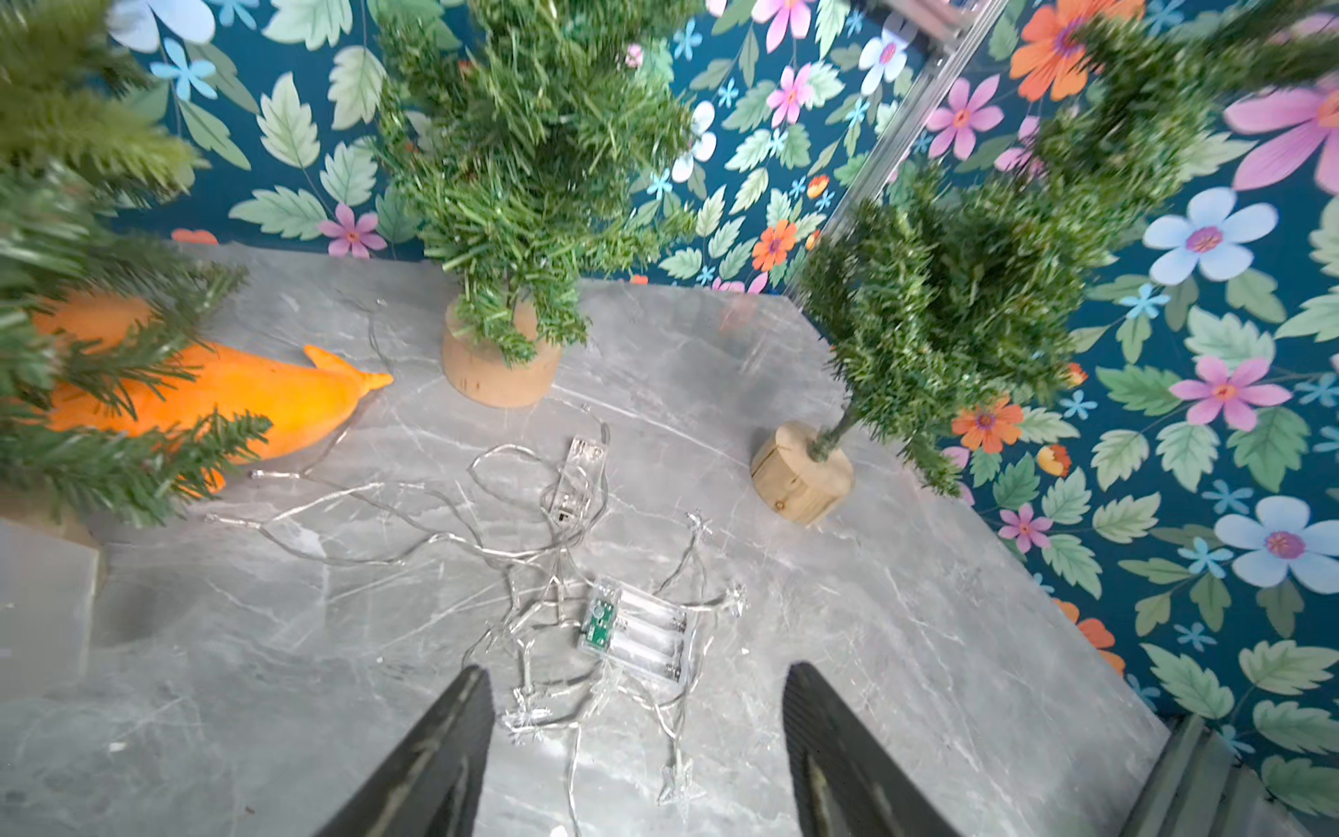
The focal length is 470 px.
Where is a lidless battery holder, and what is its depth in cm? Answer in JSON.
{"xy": [639, 629], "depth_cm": 34.8}
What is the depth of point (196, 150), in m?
0.40
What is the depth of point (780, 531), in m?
0.47
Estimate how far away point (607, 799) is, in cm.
27.4
